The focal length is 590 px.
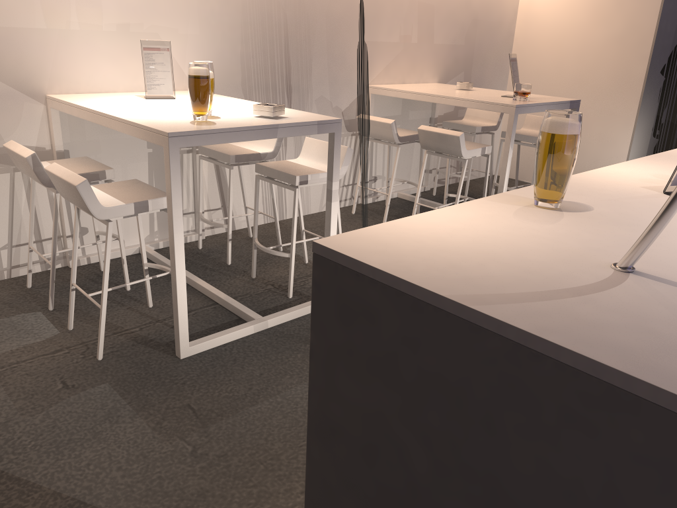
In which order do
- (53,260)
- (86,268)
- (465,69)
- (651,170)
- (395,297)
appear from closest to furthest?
1. (395,297)
2. (651,170)
3. (53,260)
4. (86,268)
5. (465,69)

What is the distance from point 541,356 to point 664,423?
0.18 metres

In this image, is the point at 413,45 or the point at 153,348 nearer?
the point at 153,348

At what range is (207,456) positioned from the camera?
7.24 feet

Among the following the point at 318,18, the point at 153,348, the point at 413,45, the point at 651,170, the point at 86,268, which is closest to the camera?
the point at 651,170

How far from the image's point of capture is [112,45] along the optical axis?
3.64m

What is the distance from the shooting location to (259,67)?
4404 mm

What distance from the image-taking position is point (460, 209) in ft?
4.97

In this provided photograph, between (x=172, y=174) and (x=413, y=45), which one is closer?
(x=172, y=174)

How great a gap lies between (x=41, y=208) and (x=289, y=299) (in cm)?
165

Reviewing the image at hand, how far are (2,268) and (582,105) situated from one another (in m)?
5.51

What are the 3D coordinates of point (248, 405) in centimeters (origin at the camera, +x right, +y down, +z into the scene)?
(-38, 65, 251)

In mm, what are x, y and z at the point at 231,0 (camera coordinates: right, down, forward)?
(-750, -1765, 4093)

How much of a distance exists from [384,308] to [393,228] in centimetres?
28

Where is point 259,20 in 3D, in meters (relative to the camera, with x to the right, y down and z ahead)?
(-0.58, -1.71, 4.29)

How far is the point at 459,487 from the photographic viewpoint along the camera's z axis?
107 cm

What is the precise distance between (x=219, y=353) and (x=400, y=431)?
1892 millimetres

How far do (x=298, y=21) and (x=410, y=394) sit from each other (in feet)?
13.1

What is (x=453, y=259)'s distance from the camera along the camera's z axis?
3.83ft

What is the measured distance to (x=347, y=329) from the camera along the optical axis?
1.21m

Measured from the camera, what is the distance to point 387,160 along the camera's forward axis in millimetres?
5382

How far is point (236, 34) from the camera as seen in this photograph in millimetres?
4196

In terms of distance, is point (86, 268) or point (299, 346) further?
point (86, 268)
